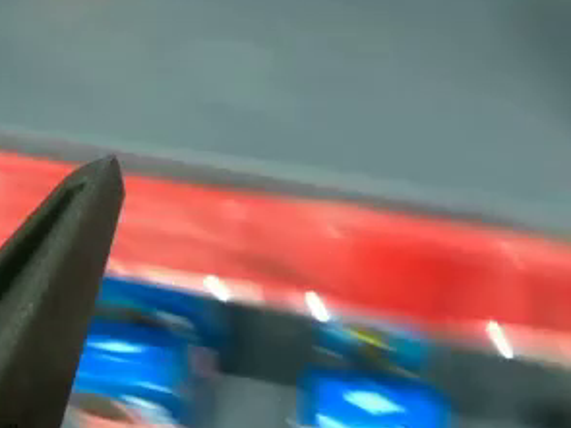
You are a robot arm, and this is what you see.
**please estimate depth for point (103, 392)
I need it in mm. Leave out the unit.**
477

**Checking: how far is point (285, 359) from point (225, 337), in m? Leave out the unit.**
0.057

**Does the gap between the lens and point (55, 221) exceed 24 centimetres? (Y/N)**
N

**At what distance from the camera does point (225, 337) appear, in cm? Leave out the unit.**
56.5

